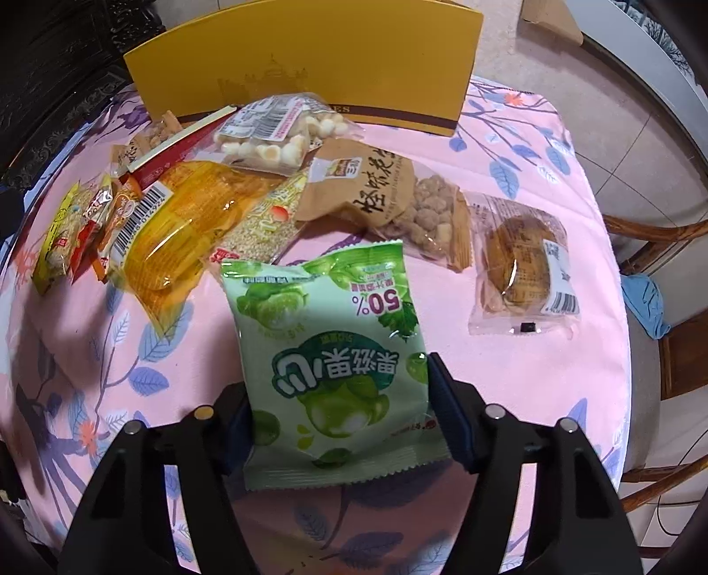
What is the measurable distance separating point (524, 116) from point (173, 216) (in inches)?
14.63

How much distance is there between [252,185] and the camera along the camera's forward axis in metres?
0.138

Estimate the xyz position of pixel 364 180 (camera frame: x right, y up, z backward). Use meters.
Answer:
(0.007, 0.054, -0.128)

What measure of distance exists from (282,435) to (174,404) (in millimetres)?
72

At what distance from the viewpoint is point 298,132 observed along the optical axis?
5.34 inches

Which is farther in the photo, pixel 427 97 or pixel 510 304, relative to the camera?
pixel 427 97

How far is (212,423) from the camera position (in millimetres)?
68

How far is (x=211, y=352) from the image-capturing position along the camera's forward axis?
12.4 centimetres

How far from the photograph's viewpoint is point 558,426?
0.198ft

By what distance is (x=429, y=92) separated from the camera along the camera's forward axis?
163 millimetres

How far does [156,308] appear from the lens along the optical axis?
120mm

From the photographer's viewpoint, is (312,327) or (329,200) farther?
(329,200)

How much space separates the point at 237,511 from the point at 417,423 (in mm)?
96

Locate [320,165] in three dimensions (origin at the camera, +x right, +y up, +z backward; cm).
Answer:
(-1.7, 6.8, -13.8)

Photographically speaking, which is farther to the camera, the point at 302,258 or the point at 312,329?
the point at 302,258

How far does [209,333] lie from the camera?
0.419 ft

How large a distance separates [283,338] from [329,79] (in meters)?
0.195
